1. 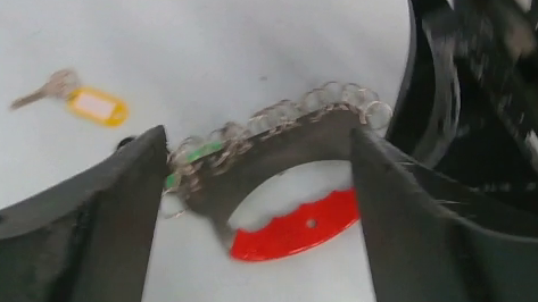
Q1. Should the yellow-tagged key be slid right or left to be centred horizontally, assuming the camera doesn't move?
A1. right

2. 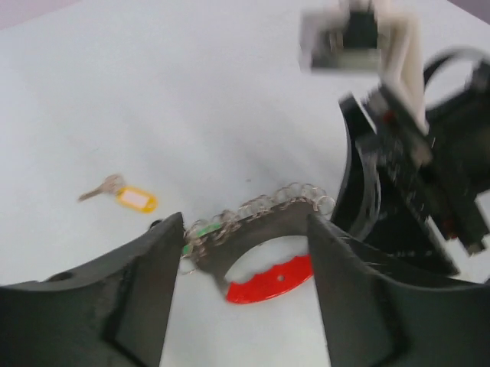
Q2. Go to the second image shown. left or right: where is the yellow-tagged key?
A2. left

